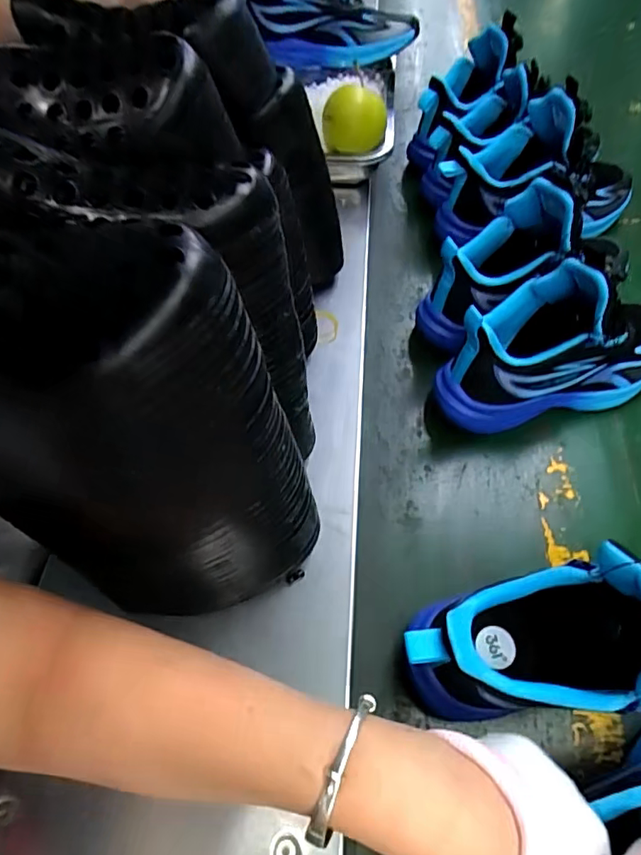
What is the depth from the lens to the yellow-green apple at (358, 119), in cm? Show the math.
Edge pixels: (354, 83), (354, 156)
True size across the line of sight ~ 8.8 cm
Apparent size = 156 - 83 = 73 px
Focal length ~ 520 px
Distance = focal length * true size / apparent size = 520 * 8.8 / 73 = 62.7 cm
